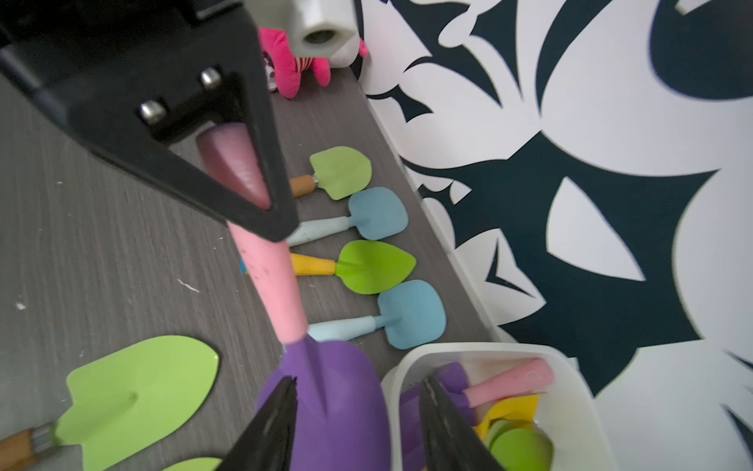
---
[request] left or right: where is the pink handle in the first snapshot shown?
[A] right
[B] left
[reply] A
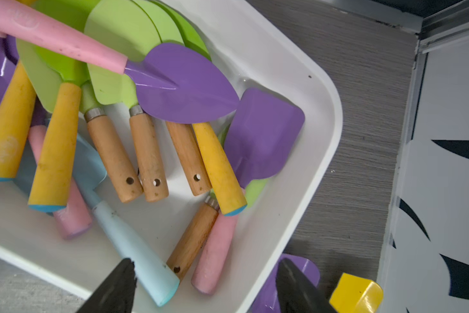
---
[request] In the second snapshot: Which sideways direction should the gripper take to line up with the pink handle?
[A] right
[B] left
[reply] B
